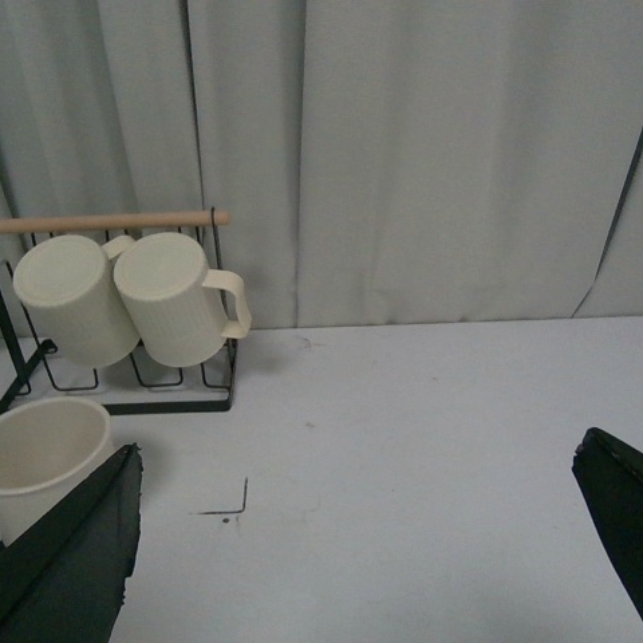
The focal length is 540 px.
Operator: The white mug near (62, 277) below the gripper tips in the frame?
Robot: No.
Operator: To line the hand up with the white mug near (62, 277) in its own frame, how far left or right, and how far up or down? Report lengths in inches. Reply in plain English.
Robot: To line the gripper up with the white mug near (62, 277) in its own frame, it should move 7.6 in left and 4.2 in down.
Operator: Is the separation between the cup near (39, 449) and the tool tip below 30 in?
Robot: Yes.
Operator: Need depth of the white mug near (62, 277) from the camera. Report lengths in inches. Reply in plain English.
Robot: The white mug near (62, 277) lies at roughly 16.6 in from the camera.
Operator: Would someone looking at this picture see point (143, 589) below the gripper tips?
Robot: Yes.
